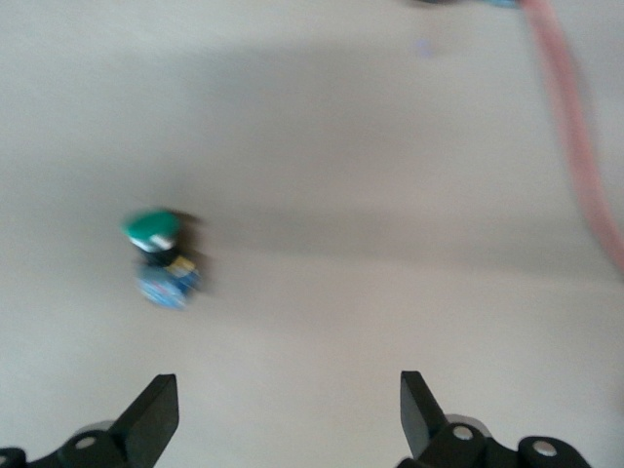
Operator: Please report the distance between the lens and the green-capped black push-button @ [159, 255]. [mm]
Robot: ~297 millimeters
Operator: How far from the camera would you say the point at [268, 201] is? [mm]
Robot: ~277 millimeters
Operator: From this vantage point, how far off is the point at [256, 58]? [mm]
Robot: ~232 millimeters
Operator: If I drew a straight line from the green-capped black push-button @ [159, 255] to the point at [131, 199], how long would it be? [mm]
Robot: ~56 millimeters
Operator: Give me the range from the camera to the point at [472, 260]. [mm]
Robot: ~259 millimeters
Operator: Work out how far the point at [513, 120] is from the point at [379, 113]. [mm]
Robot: ~76 millimeters
